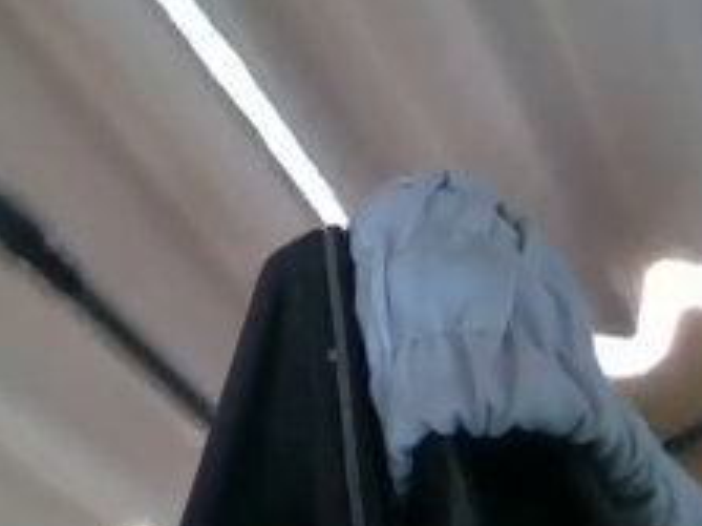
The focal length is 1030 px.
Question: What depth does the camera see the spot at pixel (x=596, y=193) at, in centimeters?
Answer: approximately 123.3 centimeters

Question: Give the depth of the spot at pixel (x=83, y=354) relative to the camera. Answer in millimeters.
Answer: approximately 1213 millimeters

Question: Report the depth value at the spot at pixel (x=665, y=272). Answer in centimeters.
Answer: approximately 138.1 centimeters

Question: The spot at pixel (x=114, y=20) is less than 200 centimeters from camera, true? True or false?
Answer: true

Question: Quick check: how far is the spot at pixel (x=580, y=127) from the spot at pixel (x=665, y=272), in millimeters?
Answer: approximately 315 millimeters

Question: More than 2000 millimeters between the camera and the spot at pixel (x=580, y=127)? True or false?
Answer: false

